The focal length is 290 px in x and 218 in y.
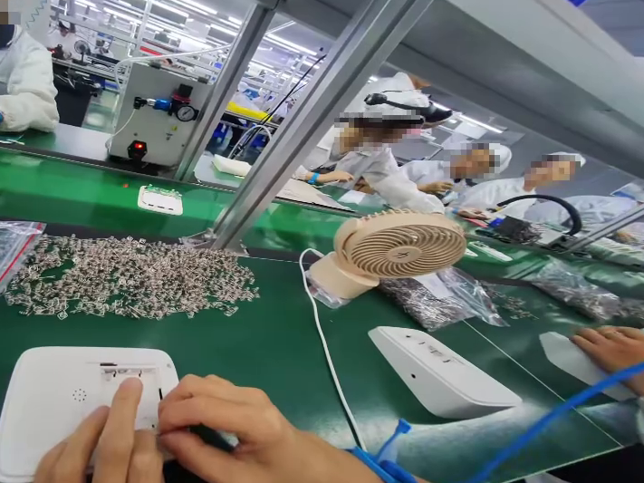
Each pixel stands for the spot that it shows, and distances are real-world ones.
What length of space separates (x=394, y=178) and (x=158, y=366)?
4.785 ft

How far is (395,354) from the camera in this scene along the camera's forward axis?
0.45 meters

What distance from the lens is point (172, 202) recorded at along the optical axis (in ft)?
1.73

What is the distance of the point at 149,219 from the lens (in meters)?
0.71

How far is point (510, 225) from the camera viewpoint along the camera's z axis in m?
2.06

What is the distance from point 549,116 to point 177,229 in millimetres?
1024

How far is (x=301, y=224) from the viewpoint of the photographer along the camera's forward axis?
1.57 metres

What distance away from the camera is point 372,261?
1.626ft

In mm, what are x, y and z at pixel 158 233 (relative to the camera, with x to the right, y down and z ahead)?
(-444, -28, 751)

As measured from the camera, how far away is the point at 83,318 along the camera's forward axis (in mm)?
413

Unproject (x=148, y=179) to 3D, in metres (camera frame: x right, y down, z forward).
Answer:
(-0.407, -0.210, 0.635)

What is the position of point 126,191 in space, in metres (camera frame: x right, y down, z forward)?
(-0.475, -0.174, 0.632)

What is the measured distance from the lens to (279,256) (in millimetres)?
575

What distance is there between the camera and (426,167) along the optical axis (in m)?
2.11
